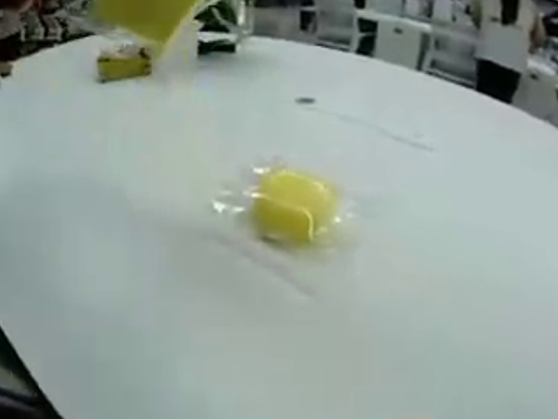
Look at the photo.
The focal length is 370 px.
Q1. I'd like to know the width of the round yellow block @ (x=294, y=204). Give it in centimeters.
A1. 7.1 cm

